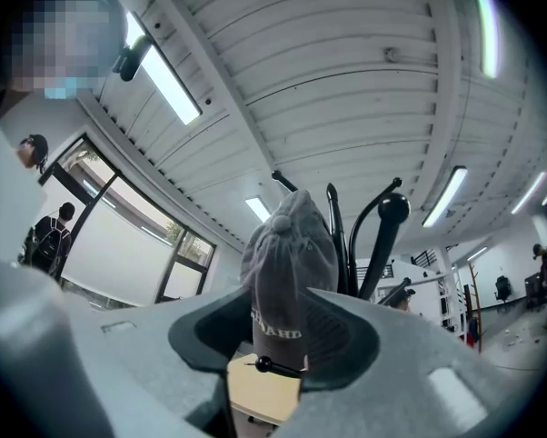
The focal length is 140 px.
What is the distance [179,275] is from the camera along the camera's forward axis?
2267 mm

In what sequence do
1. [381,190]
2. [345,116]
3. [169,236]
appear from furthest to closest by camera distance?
1. [169,236]
2. [381,190]
3. [345,116]

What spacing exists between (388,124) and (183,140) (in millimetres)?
2227

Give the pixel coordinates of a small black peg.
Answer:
(273, 364)

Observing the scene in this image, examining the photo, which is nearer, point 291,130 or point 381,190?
point 291,130

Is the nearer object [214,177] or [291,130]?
[291,130]

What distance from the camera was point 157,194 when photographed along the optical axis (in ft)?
6.13

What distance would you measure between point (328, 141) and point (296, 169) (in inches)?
19.11

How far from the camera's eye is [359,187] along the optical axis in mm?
1590

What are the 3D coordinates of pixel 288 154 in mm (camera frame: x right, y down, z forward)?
(164, -709, 1423)

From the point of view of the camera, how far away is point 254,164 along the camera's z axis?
158.3cm

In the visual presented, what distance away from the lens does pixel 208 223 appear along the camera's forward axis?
270.3cm

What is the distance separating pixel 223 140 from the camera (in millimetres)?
1350

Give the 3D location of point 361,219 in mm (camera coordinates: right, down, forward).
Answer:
(181, 0, 253)

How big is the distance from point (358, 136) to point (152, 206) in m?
3.23

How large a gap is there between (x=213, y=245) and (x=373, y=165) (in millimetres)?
3453

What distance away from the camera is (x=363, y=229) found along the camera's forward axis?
2312 millimetres

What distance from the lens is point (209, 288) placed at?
2.55 meters
